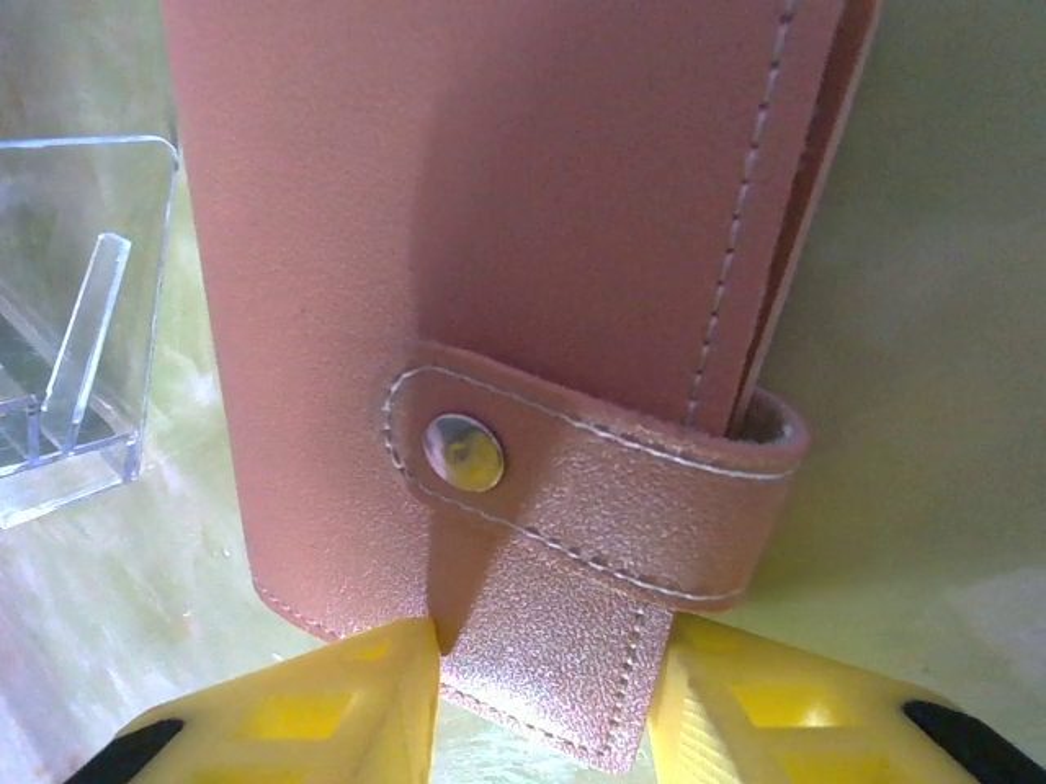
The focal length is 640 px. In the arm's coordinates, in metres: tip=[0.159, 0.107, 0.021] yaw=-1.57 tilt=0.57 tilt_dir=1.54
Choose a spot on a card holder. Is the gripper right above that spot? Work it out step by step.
Card holder: pixel (491, 213)
Spot straight below the gripper: (539, 642)
Error right in the image: about -0.001 m
Error up in the image: about 0.061 m
Image right, in the arm's axes = (cos(yaw), sin(yaw)) = (cos(-1.57), sin(-1.57)) = (0.001, -1.000)
Image up, in the arm's axes = (-sin(yaw), cos(yaw)) = (1.000, 0.001)
Move = error right * image right + error up * image up = -0.001 * (0.001, -1.000) + 0.061 * (1.000, 0.001) = (0.061, 0.001) m
Goal = tip + move = (0.159, 0.107) + (0.061, 0.001) = (0.220, 0.108) m
Distance to move = sqrt(0.061^2 + 0.001^2) = 0.061 m
Lined up (within 0.02 m)? 0.061 >= 0.02, so no
